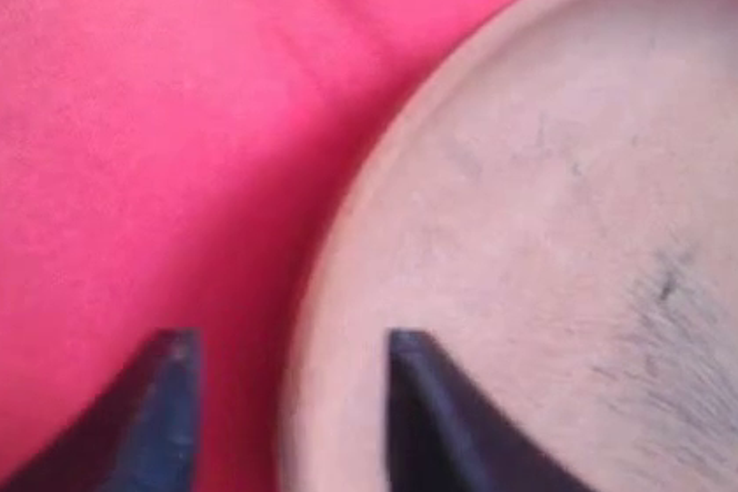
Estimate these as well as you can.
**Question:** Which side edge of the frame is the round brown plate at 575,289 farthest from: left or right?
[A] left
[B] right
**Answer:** A

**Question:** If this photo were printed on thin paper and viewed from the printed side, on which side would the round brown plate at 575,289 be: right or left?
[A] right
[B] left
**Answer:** A

